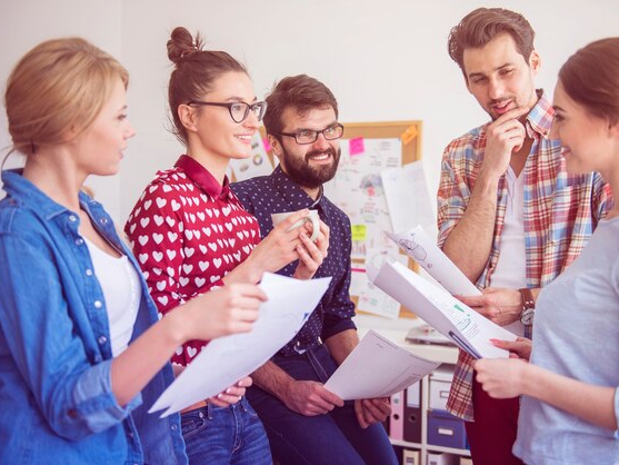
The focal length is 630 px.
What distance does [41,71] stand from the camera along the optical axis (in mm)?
952

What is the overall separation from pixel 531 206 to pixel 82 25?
2.43 meters

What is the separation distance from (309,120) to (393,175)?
89cm

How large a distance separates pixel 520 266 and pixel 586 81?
58 centimetres

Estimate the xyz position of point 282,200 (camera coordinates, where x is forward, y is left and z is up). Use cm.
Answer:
(212, 9, 11)

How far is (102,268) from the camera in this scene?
41.1 inches

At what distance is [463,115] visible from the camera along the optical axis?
2.80 meters

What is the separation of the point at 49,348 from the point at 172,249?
493 mm

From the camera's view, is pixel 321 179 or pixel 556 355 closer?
pixel 556 355

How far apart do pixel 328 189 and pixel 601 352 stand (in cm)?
207

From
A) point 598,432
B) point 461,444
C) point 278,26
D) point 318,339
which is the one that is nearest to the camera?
point 598,432

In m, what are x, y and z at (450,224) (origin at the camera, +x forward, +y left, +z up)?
(1.69, -0.38, 0.02)

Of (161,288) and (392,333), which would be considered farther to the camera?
(392,333)

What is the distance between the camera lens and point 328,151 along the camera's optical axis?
213 cm

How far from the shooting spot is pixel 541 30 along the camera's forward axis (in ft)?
8.69

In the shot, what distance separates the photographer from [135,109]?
3.30 meters

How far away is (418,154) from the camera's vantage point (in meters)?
2.86

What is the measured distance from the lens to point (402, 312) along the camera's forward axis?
2.91 metres

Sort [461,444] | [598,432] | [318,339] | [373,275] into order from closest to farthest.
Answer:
[598,432] < [373,275] < [318,339] < [461,444]

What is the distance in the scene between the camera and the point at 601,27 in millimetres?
2578

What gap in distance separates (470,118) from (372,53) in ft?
1.80

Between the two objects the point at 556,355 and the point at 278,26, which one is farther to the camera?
the point at 278,26

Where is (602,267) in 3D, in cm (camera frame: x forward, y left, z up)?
(100, -47, -6)
